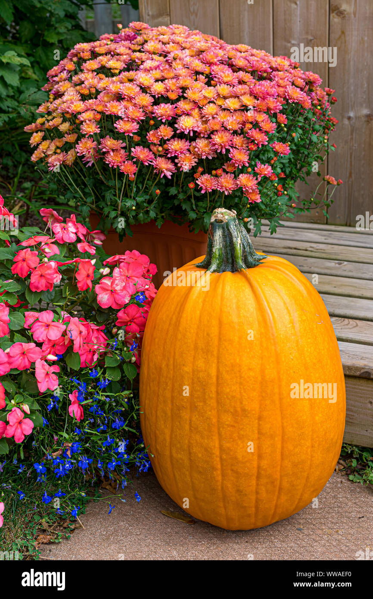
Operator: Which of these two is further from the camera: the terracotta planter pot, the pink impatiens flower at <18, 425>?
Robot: The terracotta planter pot.
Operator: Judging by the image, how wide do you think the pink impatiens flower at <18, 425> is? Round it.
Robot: About 4 centimetres.
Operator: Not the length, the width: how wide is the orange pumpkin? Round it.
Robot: About 26 centimetres.
